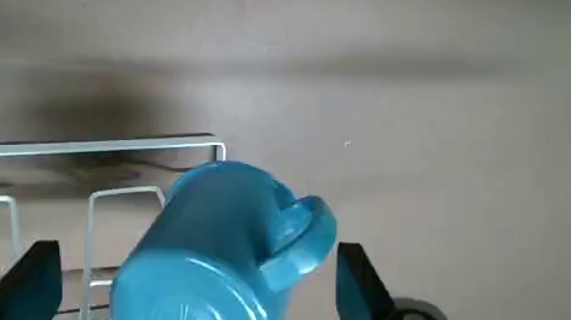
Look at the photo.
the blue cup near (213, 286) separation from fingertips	0.016 m
